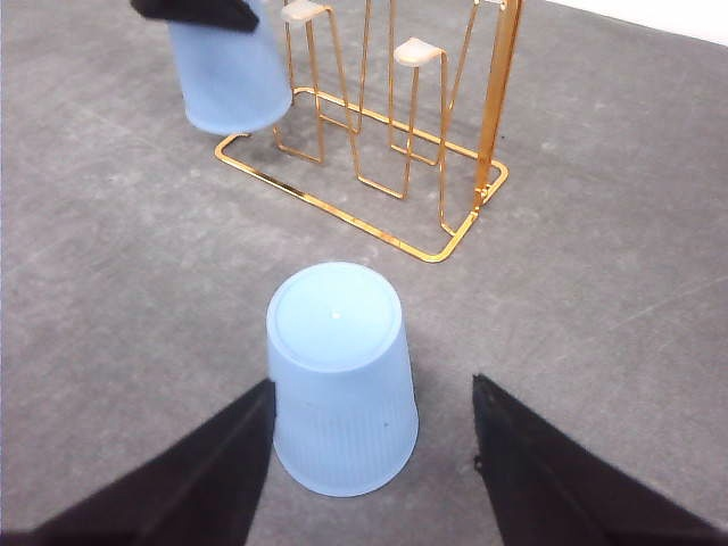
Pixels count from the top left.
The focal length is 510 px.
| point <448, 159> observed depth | 44.8cm |
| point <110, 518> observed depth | 7.0cm |
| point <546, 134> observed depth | 46.9cm |
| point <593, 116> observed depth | 48.7cm |
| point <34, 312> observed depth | 34.6cm |
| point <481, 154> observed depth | 36.1cm |
